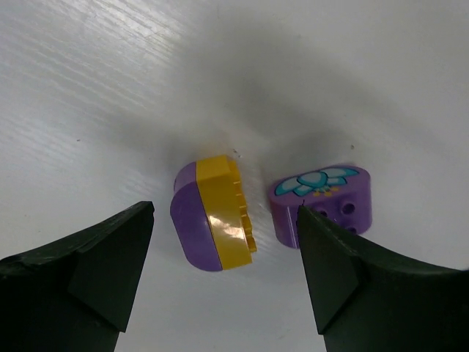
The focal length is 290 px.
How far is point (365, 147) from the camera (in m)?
0.194
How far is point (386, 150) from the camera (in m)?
0.197
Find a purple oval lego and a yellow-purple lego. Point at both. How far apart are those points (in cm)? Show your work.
Purple oval lego: pixel (322, 203), depth ≈ 16.3 cm
Yellow-purple lego: pixel (212, 217), depth ≈ 16.5 cm
Offset across the image ≈ 6.3 cm
Depth offset = 16.5 - 16.3 = 0.2 cm
Total distance = sqrt(offset across the image^2 + depth offset^2) = sqrt(6.3^2 + 0.2^2) = 6.3 cm
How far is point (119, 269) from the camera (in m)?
0.109
